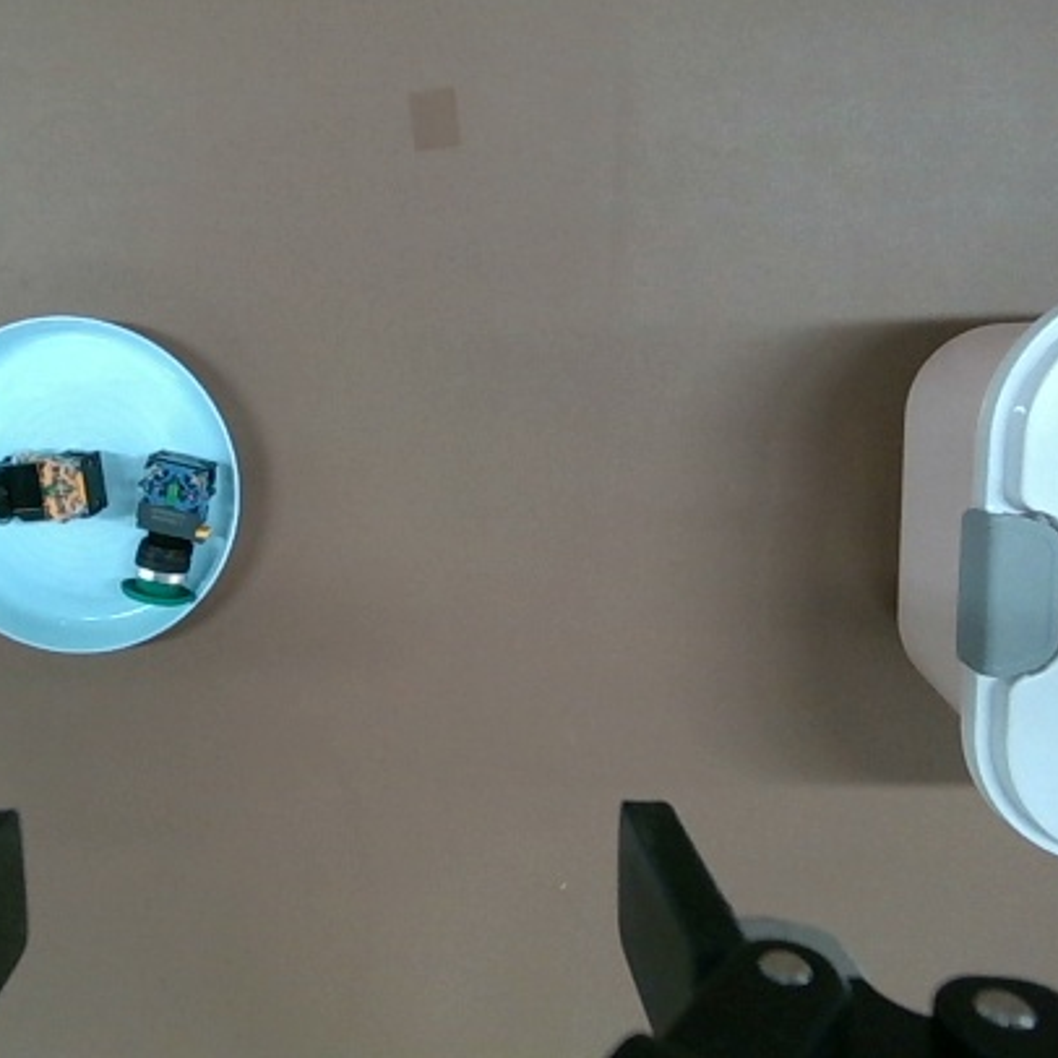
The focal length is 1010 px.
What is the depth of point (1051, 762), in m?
0.395
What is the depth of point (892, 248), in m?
0.517
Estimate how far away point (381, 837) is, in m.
0.581
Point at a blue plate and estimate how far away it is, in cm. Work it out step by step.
Location: (61, 381)
Endpoints: (71, 319), (71, 650)
Span in the image = 650 - 319 = 331 px
Real span ≈ 18.3 cm
Distance = focal length * real span / span in the image = 1010 * 18.3 / 331 = 55.8 cm
